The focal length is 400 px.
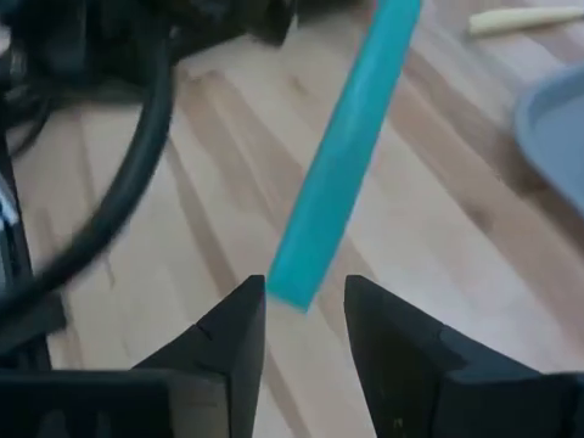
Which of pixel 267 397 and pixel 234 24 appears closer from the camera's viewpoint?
pixel 267 397

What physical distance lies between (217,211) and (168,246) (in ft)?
0.156

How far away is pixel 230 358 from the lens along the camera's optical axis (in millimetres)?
61

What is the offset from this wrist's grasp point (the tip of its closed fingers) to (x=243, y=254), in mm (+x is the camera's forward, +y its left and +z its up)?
(189, 41, -8)

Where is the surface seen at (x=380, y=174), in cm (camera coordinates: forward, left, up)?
(32.8, -7.1, 3.6)

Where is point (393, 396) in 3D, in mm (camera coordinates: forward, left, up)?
(76, -19, -34)

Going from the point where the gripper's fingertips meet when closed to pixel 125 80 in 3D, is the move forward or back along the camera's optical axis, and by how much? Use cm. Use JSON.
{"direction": "forward", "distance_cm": 3.4}

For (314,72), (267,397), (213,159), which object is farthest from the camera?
(314,72)

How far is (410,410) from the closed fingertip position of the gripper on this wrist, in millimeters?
46

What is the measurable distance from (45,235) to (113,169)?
3.09 inches

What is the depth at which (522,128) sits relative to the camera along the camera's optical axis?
0.315 metres

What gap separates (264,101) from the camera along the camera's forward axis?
0.370m

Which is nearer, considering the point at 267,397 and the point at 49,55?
the point at 49,55

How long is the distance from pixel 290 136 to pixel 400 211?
0.377 ft

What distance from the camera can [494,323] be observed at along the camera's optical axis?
270 millimetres

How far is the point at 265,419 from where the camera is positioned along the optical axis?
24.5 cm

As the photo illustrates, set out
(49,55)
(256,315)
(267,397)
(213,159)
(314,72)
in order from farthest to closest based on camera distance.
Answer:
(314,72) → (213,159) → (267,397) → (49,55) → (256,315)

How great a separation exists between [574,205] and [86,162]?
0.390m

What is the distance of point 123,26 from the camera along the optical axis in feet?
0.458

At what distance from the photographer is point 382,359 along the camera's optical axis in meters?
0.080

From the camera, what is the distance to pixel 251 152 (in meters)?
0.343

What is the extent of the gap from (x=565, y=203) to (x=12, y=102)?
48.9cm

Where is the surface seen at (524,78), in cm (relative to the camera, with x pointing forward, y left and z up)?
(36.9, -21.1, 12.8)

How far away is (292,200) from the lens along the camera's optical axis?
12.57 inches

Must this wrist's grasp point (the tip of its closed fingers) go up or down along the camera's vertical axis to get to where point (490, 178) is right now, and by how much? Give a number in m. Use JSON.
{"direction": "up", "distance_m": 0.052}

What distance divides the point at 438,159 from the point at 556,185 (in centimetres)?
8.3

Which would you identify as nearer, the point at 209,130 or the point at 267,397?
the point at 267,397
